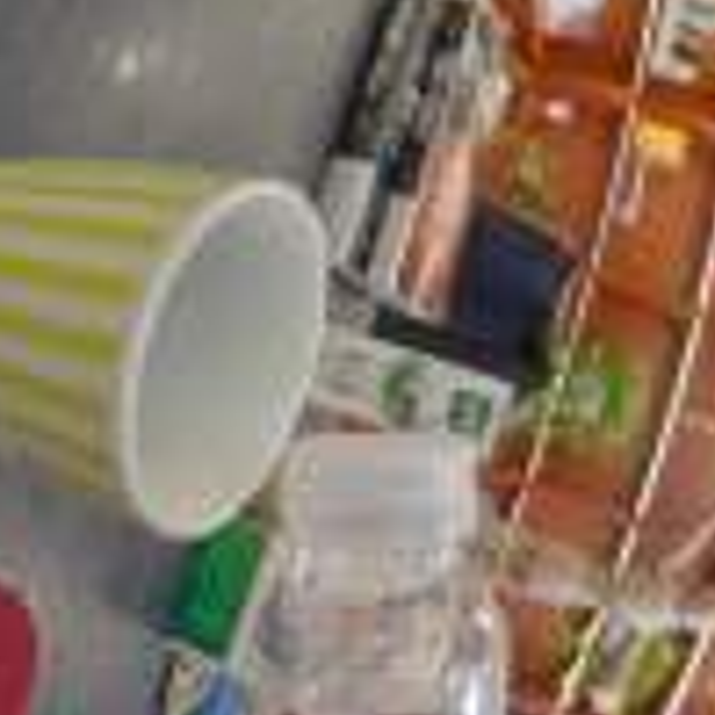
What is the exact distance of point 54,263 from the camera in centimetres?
10.4

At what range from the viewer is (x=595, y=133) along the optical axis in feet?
7.748

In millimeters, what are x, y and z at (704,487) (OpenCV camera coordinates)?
(1304, 436, 2083)

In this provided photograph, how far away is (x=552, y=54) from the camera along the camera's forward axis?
7.877ft

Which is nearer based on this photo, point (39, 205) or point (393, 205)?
point (39, 205)

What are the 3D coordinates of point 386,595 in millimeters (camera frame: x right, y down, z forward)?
(5, 38, 96)

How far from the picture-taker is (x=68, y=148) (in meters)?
0.175

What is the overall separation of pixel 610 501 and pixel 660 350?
1.985 ft

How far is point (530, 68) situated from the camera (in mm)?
2262

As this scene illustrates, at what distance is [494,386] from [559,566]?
4.66 inches

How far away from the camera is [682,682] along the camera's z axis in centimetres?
187.6

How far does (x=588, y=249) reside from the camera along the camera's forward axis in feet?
7.632

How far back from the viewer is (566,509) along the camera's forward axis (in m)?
2.195

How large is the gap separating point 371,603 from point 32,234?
0.303ft

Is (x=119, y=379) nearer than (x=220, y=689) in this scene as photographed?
Yes

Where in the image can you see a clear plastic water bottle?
[371,660]

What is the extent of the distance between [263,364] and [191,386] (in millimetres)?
20

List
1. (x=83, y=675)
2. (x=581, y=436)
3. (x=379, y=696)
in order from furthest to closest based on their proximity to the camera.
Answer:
1. (x=581, y=436)
2. (x=83, y=675)
3. (x=379, y=696)
